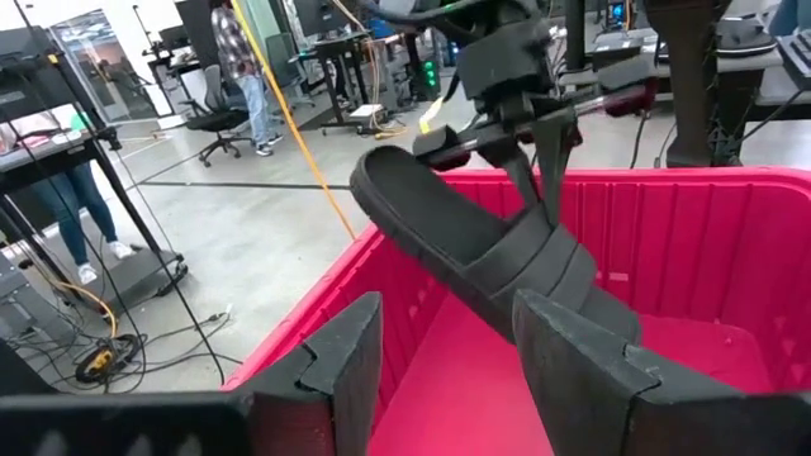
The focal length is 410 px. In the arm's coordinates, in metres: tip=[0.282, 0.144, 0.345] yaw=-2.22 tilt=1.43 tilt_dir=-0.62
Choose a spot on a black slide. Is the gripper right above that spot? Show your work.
Black slide: pixel (488, 255)
Spot straight below the gripper: below the picture
Offset right in the picture ≈ 0.028 m
Offset up in the picture ≈ 0.149 m
Picture right, in the arm's axes = (cos(yaw), sin(yaw)) = (cos(-2.22), sin(-2.22)) = (-0.605, -0.797)
Picture up, in the arm's axes = (-sin(yaw), cos(yaw)) = (0.797, -0.605)
Move = offset right * picture right + offset up * picture up = 0.028 * (-0.605, -0.797) + 0.149 * (0.797, -0.605) = (0.102, -0.112) m
New position = tip + move = (0.282, 0.144) + (0.102, -0.112) = (0.384, 0.032) m
Length of the move = sqrt(0.102^2 + (-0.112)^2) = 0.151 m
Lined up (within 0.02 m)? 0.151 >= 0.02, so no
